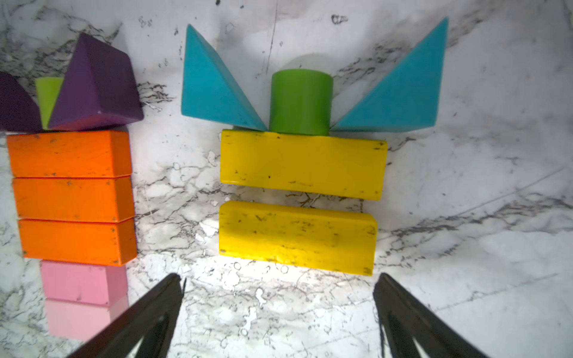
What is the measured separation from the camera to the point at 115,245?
138 millimetres

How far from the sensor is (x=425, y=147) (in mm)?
112

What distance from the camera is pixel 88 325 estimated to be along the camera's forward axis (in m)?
0.15

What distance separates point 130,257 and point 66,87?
0.11 metres

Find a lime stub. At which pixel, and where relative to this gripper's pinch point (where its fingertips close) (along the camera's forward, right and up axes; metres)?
(48,92), offset (0.032, -0.147, 0.099)

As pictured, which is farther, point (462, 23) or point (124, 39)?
point (124, 39)

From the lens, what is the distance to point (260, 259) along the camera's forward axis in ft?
0.39

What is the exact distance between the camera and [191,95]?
0.10 metres

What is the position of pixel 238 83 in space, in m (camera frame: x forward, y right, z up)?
(0.126, -0.026, 0.053)

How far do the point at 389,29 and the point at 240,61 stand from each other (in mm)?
86

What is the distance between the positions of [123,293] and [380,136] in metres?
0.21

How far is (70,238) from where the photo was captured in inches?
5.71

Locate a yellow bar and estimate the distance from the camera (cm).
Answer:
[303, 163], 10.9 cm

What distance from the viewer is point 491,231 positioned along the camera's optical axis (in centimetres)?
11.1

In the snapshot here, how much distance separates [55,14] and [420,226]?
0.28 meters

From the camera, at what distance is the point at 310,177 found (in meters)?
0.11

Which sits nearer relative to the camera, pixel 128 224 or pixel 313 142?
pixel 313 142

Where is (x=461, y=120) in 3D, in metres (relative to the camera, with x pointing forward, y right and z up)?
(0.107, 0.097, 0.027)

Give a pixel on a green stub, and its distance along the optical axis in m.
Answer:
(300, 102), 0.104 m

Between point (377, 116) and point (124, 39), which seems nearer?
point (377, 116)
